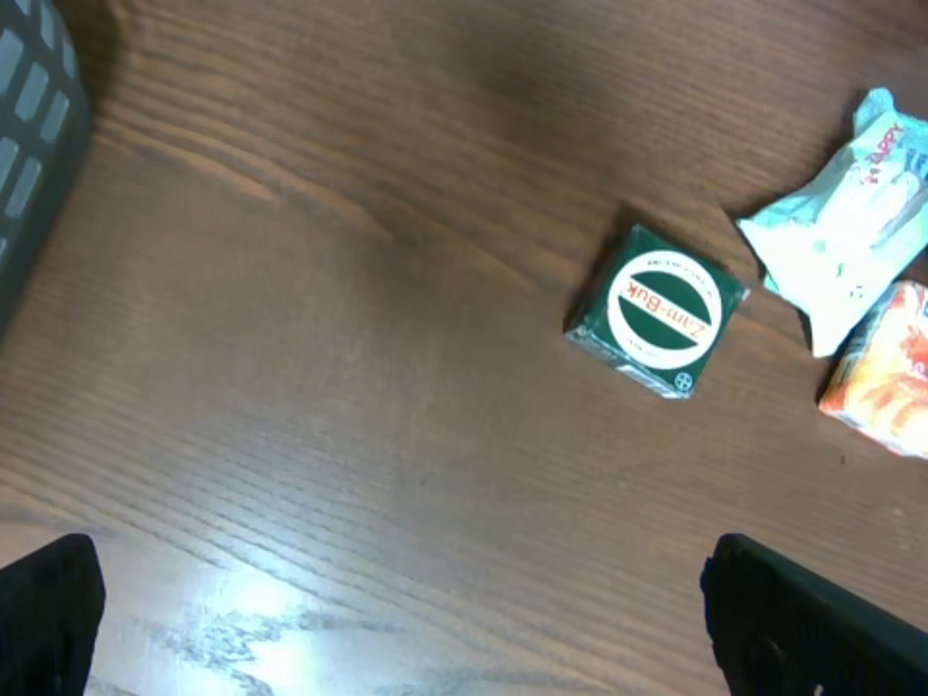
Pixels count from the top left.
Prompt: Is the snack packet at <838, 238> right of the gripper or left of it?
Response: That's right.

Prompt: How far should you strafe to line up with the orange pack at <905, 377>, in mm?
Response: Looks like 243 mm to the right.

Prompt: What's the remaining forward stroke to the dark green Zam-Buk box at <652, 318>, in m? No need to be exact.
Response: Close to 0.20 m.

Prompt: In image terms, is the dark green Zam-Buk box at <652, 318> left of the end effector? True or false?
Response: false

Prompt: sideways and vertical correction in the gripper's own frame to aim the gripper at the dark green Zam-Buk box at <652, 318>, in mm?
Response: Move the gripper 122 mm to the right and 45 mm down.

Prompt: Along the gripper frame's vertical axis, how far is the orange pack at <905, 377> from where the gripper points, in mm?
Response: In the gripper's own frame, the vertical correction needed to align with the orange pack at <905, 377> is 70 mm down.

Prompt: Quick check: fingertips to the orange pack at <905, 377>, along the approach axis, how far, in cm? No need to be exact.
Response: 19 cm or so.

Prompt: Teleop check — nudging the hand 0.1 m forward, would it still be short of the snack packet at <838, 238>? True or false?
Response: true

